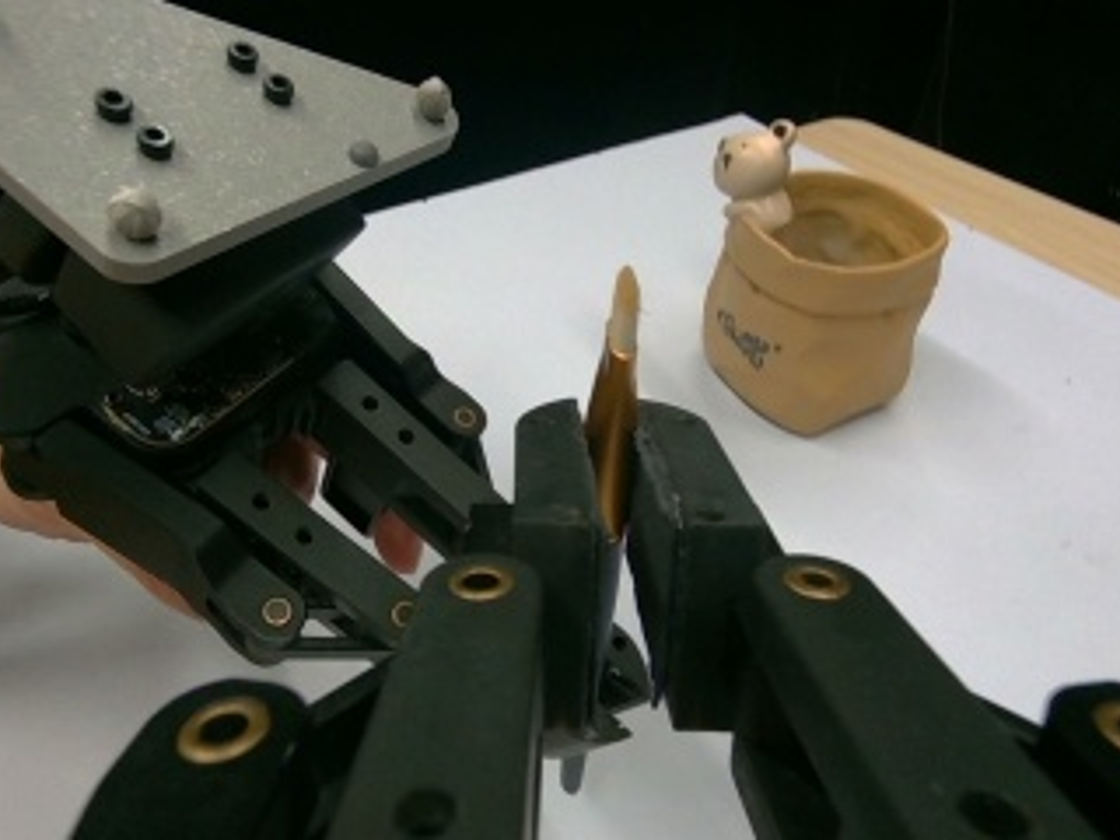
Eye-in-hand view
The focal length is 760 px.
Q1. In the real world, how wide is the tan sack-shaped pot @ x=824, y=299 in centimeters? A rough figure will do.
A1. Approx. 8 centimeters.

